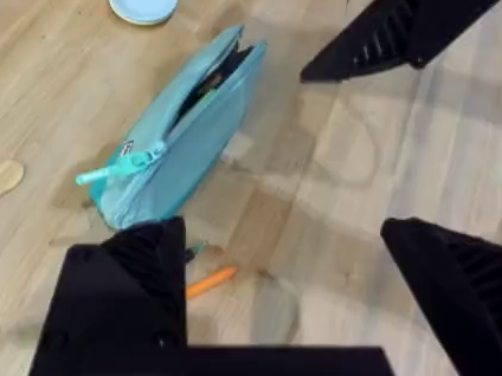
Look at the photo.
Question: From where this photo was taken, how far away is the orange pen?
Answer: 396 millimeters from the camera.

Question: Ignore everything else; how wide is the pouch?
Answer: Something like 83 millimeters.

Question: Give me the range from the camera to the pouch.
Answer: Roughly 356 millimeters from the viewpoint.

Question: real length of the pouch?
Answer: close to 219 millimeters

